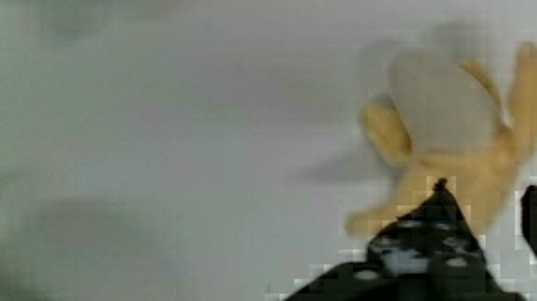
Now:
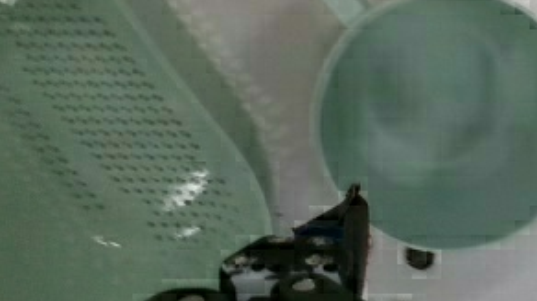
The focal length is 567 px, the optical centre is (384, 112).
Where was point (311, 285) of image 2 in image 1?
on the gripper
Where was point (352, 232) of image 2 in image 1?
on the gripper
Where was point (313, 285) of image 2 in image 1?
on the gripper
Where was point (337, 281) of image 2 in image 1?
on the gripper
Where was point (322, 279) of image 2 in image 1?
on the gripper
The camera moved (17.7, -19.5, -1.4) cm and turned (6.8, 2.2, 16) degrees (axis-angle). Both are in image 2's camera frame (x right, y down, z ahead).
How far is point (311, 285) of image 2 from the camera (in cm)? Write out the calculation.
In image 1: it moves with the camera, so can't triangulate
Estimated depth ≈ 10.3 cm
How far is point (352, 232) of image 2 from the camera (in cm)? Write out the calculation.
In image 1: it moves with the camera, so can't triangulate
Estimated depth ≈ 13.1 cm
